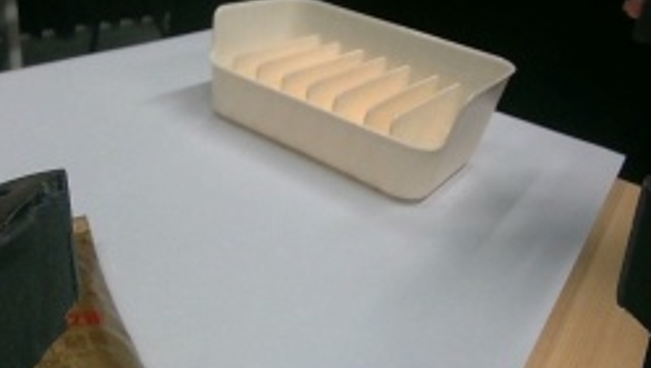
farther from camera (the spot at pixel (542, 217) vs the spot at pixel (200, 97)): spot at pixel (200, 97)
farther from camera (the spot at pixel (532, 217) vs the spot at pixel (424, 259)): spot at pixel (532, 217)
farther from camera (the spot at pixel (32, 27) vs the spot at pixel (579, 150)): spot at pixel (32, 27)
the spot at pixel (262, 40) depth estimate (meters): 0.541
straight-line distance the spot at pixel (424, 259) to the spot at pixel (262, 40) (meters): 0.280
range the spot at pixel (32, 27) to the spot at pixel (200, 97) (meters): 2.220
